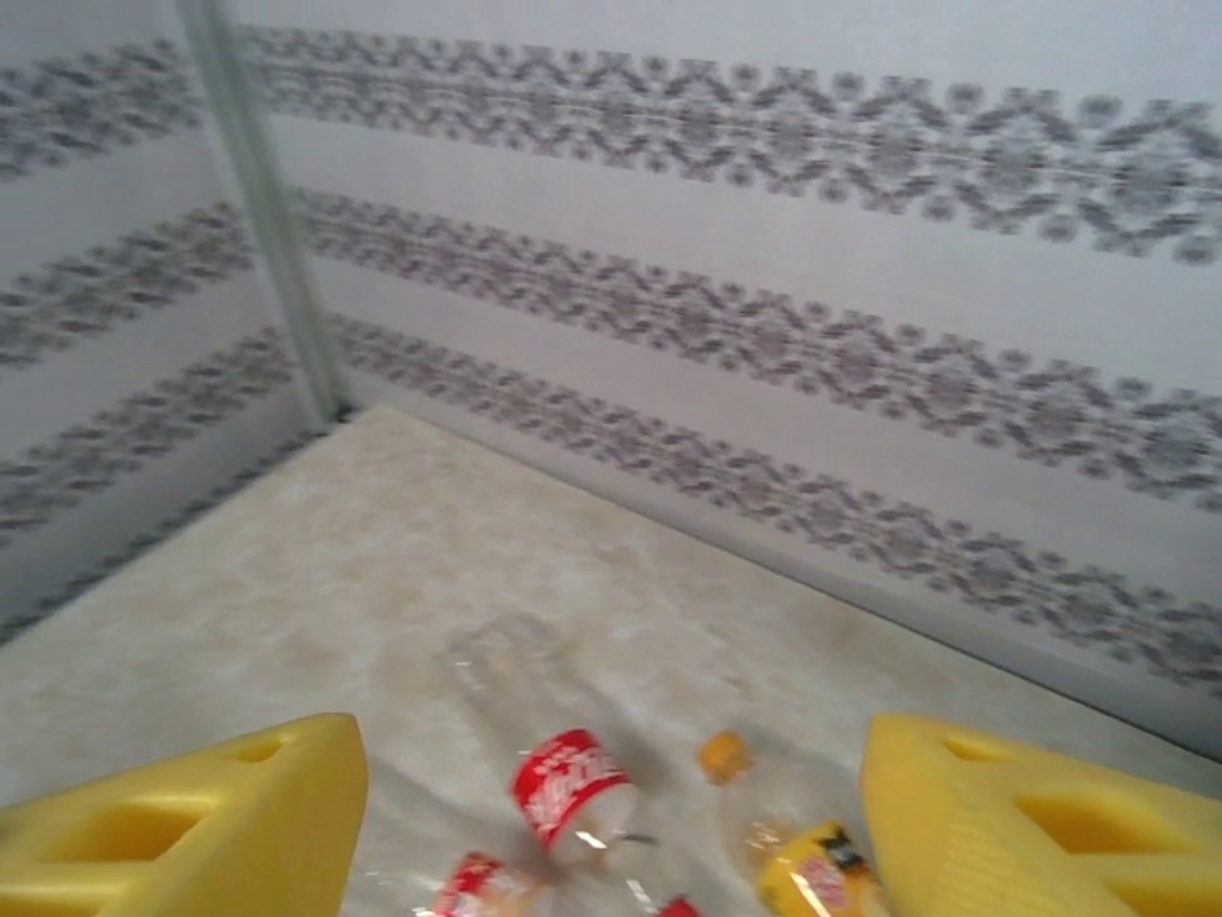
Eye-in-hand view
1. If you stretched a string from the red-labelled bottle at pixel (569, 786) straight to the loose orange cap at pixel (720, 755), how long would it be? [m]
0.095
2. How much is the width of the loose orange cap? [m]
0.030
